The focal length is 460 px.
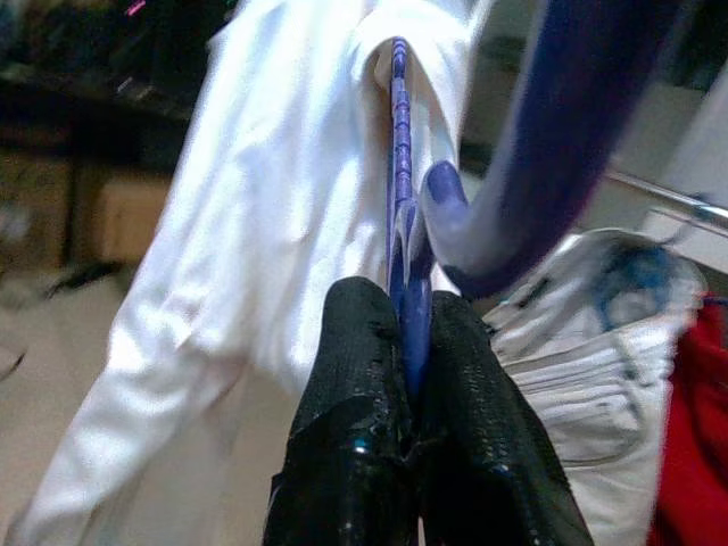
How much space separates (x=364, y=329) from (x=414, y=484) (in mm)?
23

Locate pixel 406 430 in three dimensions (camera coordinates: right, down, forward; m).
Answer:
(0.006, 0.022, 0.061)

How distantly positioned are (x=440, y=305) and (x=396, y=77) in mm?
124

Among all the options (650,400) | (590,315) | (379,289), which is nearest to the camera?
(379,289)

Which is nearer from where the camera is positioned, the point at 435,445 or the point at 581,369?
the point at 435,445

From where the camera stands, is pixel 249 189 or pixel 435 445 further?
pixel 249 189

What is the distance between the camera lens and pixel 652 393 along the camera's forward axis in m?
0.41

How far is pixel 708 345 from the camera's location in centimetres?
49.0

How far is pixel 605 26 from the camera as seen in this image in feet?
0.16

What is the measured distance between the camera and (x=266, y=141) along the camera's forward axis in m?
0.22

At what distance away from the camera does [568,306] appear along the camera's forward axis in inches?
25.15

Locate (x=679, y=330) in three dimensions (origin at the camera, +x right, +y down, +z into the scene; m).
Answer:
(0.309, 0.062, 0.444)

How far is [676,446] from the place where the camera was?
47.6 cm

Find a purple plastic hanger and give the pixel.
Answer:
[400, 170]

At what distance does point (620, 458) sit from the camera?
42.2 cm

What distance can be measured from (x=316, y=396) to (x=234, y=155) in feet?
0.64

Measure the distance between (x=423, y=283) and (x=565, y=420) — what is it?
0.44m

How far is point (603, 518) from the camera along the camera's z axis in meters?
0.43
